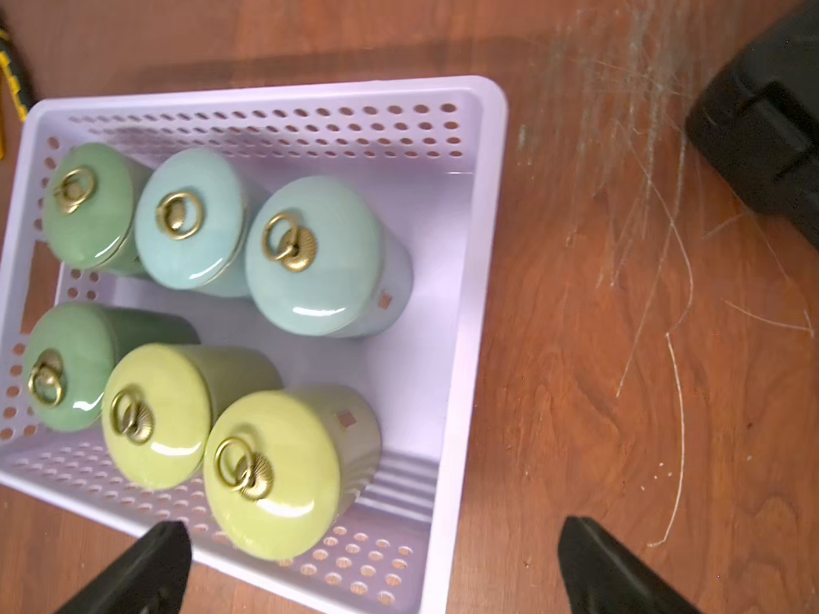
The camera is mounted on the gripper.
jaw alignment to the pale blue canister at (331, 277):
2.4 cm left; 2.1 cm up.
approach-axis distance from the jaw tips to the basket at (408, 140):
20.2 cm.
forward gap from the jaw tips along the tool axis to the pale blue canister at (331, 277):
11.7 cm.
TCP to the yellow-green canister at (172, 387) along tool axis:
11.2 cm.
horizontal and vertical TCP correction for the basket:
1.8 cm right; 7.3 cm up.
